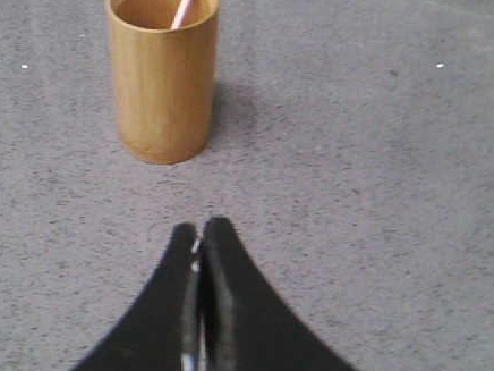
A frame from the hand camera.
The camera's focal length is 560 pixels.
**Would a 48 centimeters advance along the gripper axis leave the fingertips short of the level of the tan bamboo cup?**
no

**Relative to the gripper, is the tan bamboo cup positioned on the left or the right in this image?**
left

